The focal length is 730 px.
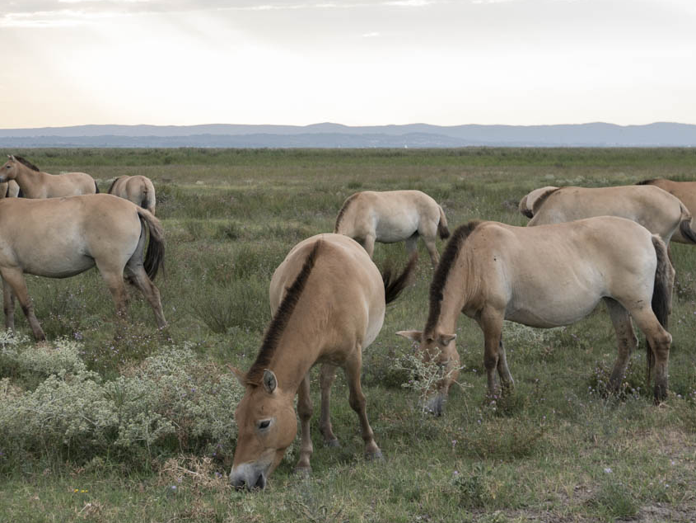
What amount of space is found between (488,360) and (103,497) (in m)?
3.59

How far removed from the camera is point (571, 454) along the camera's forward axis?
5738mm

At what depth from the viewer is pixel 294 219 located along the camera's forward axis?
67.1 ft

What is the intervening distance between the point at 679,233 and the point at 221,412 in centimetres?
900

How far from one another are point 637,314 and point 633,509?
9.16 feet

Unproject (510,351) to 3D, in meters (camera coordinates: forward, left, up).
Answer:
(9.09, -2.00, -1.11)

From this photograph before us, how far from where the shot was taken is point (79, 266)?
31.0ft

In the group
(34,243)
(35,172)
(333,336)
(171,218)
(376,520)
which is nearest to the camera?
(376,520)

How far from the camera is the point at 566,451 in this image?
231 inches

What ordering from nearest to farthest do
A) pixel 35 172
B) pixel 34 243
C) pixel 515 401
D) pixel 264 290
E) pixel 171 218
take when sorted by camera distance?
pixel 515 401 < pixel 34 243 < pixel 264 290 < pixel 35 172 < pixel 171 218

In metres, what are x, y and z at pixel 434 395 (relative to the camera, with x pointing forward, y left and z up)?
(6.17, -0.72, -1.12)

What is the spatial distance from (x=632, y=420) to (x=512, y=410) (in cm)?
103

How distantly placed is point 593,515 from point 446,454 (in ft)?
4.76

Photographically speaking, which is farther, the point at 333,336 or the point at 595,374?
the point at 595,374

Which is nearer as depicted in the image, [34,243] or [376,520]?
[376,520]

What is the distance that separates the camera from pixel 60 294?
1120 centimetres

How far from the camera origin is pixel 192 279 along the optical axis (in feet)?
41.0

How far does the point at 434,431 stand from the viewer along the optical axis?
632cm

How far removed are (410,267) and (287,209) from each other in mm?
16181

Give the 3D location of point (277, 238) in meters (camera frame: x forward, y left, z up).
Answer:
(16.83, 1.62, 0.52)

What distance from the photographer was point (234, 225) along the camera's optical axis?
727 inches

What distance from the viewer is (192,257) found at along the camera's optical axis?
46.3ft
